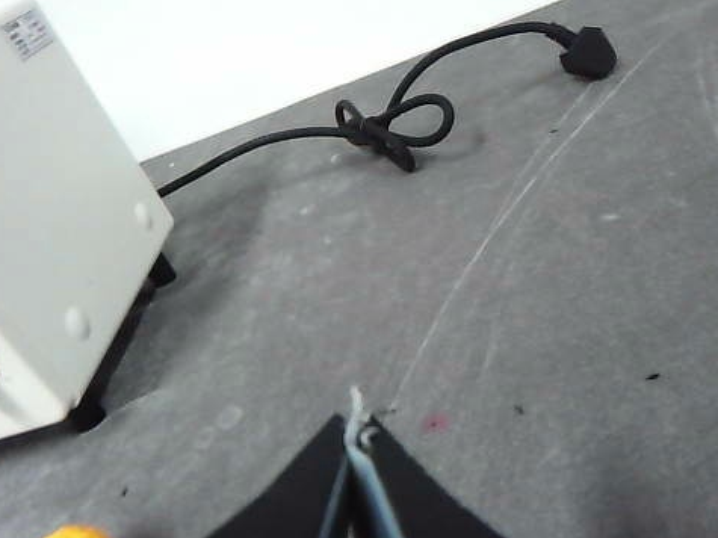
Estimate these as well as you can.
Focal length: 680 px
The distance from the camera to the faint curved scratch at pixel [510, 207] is 41 cm.
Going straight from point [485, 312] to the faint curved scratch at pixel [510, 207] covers 9 cm.
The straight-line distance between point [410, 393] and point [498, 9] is 52 cm.
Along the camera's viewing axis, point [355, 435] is 11 cm out.
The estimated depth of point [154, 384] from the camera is 40 cm.
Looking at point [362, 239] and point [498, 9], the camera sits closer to point [362, 239].
